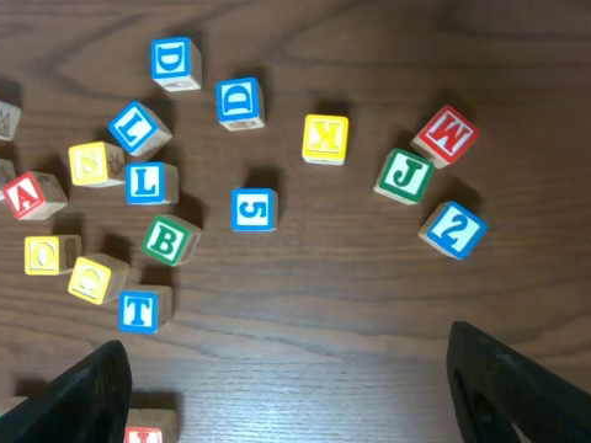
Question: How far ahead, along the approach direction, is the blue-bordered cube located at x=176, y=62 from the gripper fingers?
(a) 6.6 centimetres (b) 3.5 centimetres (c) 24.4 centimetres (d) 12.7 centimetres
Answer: c

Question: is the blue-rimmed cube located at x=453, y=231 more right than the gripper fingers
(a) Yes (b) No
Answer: a

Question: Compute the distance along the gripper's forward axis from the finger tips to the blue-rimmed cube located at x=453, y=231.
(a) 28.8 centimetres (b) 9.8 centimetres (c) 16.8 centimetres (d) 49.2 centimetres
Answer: c

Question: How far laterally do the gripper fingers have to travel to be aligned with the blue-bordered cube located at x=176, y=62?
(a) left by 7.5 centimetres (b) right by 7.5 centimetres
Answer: a

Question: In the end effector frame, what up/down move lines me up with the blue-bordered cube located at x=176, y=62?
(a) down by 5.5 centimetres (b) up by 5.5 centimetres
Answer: b

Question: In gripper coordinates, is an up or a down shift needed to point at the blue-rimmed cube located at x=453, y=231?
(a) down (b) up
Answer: a

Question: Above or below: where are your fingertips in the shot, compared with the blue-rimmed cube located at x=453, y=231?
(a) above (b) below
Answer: b

